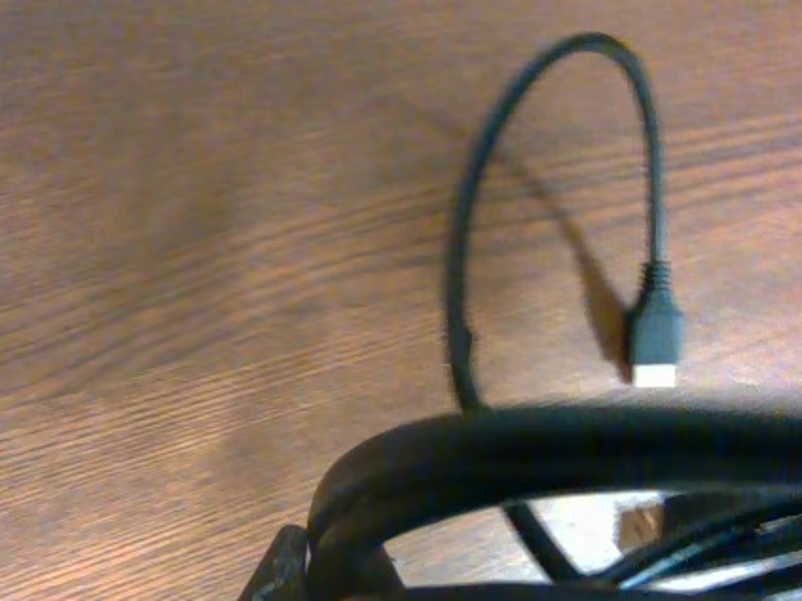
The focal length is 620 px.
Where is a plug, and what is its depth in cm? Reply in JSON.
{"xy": [655, 315], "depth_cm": 25.9}
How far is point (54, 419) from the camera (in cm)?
20.9
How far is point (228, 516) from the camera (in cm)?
21.5
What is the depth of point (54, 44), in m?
0.23
